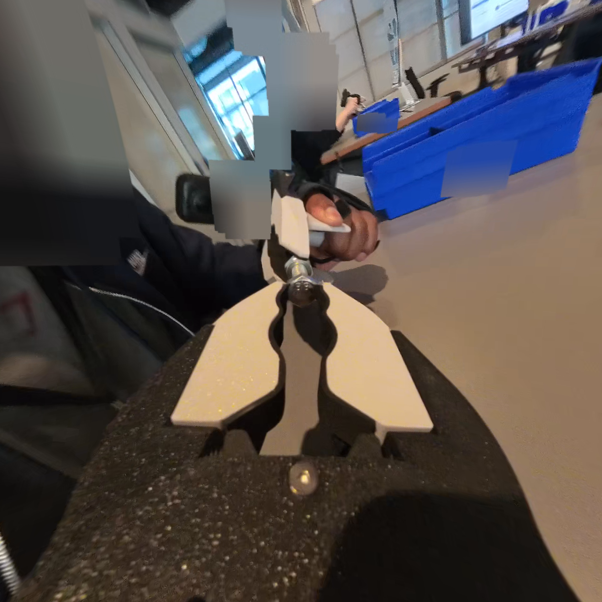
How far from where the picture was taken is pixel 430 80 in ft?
14.916

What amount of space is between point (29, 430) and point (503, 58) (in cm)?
461.1

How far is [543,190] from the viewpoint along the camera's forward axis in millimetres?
324

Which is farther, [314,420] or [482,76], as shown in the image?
[482,76]

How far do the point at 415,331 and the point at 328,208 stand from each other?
139mm

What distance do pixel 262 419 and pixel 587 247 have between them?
0.319 metres

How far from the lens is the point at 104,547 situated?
41 millimetres

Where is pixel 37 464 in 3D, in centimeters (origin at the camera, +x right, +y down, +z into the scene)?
(-18.8, 11.6, 18.0)

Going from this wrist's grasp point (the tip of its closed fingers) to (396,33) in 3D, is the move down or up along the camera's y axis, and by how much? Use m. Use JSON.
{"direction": "up", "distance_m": 1.666}

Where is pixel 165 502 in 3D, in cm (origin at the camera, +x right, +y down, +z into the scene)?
(-2.5, 3.7, 4.6)

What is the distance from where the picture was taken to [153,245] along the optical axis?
0.359m

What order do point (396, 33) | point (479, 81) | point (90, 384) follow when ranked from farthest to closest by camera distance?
point (479, 81) → point (396, 33) → point (90, 384)

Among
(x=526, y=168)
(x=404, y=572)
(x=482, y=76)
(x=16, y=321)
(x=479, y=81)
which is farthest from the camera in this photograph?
(x=479, y=81)

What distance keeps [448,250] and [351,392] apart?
0.304m

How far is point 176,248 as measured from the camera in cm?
38.5

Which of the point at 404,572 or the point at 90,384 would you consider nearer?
the point at 404,572

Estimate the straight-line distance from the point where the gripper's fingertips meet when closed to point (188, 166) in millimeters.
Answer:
3410

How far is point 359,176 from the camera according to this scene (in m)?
1.590

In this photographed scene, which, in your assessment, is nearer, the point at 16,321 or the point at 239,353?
the point at 239,353

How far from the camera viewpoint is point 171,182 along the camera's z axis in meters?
2.684

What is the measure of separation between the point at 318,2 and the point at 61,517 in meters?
7.248

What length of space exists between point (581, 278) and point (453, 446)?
0.246m

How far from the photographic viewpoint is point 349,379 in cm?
7.5

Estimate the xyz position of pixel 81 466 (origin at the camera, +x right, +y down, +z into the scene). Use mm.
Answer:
(-176, 132, 202)

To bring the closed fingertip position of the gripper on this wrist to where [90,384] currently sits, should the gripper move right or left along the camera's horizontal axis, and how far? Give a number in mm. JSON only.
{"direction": "left", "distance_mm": 195}

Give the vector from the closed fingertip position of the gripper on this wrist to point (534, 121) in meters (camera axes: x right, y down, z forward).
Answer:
(0.314, -0.234, 0.197)

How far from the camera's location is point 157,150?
254.3 cm
